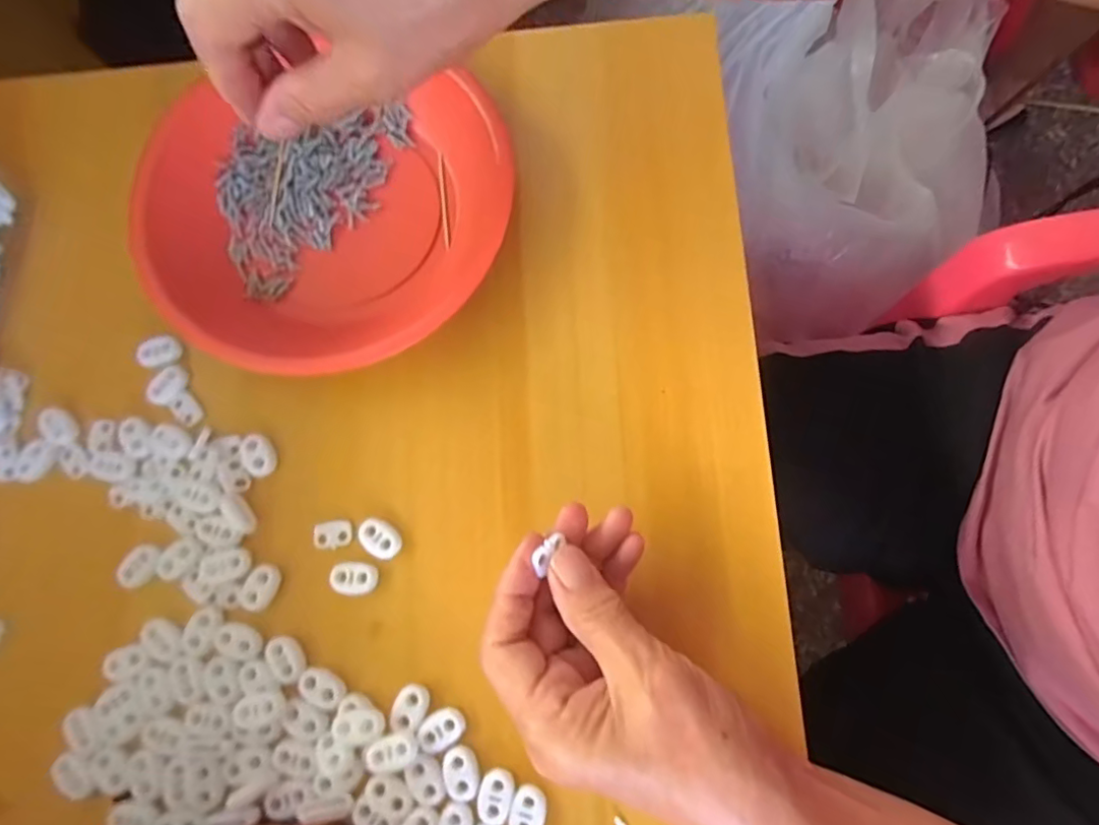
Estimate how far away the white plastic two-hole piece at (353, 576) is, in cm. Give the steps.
Edge pixels: (328, 579), (379, 579)
Physical size ≈ 2.5 cm
Size in pixels = 379 − 328 = 51 px
Focal length ≈ 590 px
Depth = focal length × physical size ÷ size in pixels = 590 × 2.5 ÷ 51 = 28.9 cm
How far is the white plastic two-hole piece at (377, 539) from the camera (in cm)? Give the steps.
Edge pixels: (362, 521), (396, 555)
Physical size ≈ 2.4 cm
Size in pixels = √((396 − 362)² + (555 − 521)²) = 48 px
Depth = focal length × physical size ÷ size in pixels = 590 × 2.4 ÷ 48 = 29.5 cm
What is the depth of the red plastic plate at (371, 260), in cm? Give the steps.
Edge pixels: (128, 219), (510, 219)
Physical size ≈ 20.5 cm
Size in pixels = 510 − 128 = 382 px
Depth = focal length × physical size ÷ size in pixels = 590 × 20.5 ÷ 382 = 31.7 cm
